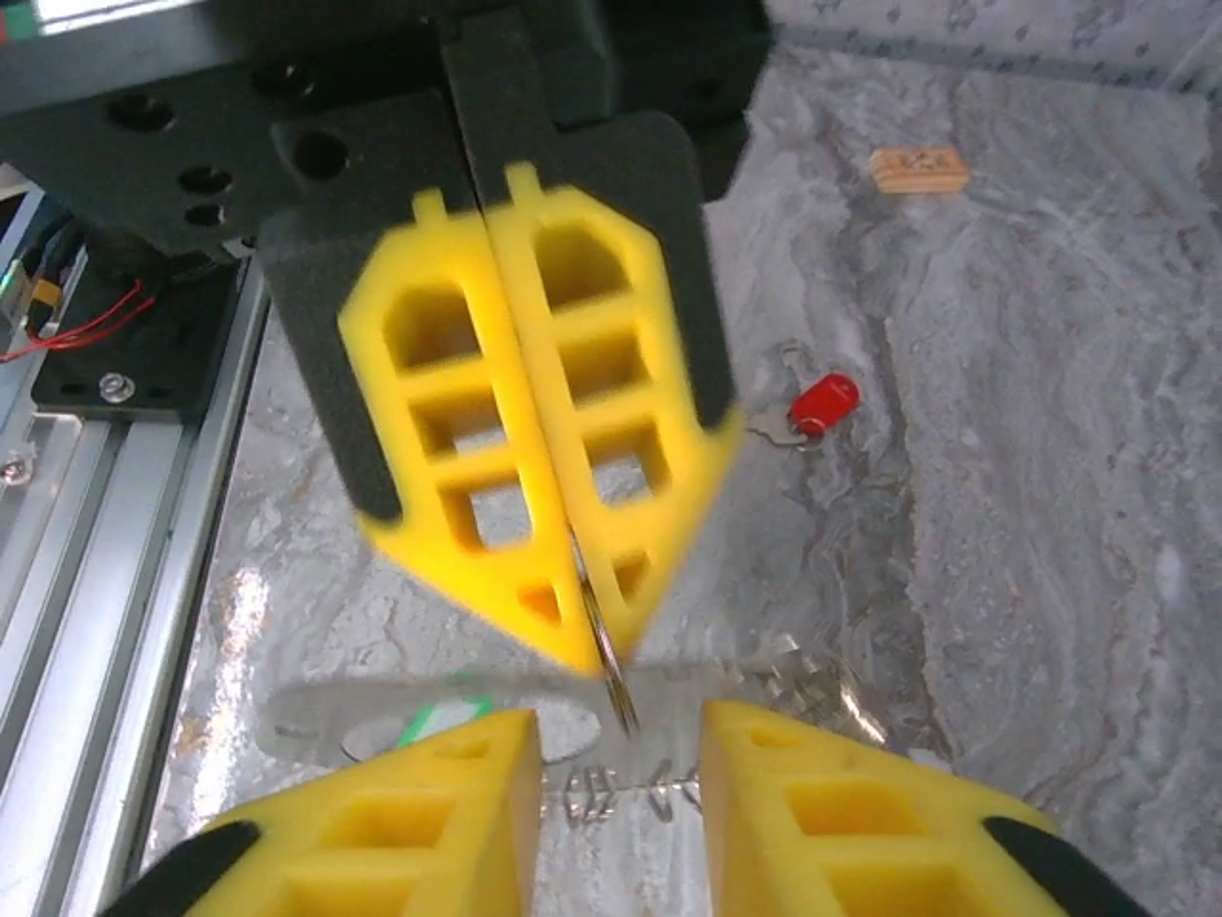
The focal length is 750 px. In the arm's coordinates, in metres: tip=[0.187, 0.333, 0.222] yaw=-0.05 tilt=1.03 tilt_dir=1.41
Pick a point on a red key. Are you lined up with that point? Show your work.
Red key: pixel (833, 396)
Going straight down, the gripper lands at: (518, 874)
Gap right in the picture ≈ 0.149 m
Gap up in the picture ≈ 0.218 m
Picture right, in the arm's axes = (cos(yaw), sin(yaw)) = (cos(-0.05), sin(-0.05)) = (0.999, -0.050)
Picture up, in the arm's axes = (-sin(yaw), cos(yaw)) = (0.050, 0.999)
Move = gap right * picture right + gap up * picture up = 0.149 * (0.999, -0.050) + 0.218 * (0.050, 0.999) = (0.160, 0.210) m
Target = tip + move = (0.187, 0.333) + (0.160, 0.210) = (0.347, 0.543) m
Length of the move = sqrt(0.160^2 + 0.210^2) = 0.264 m
Lined up (within 0.02 m)? 0.264 >= 0.02, so no
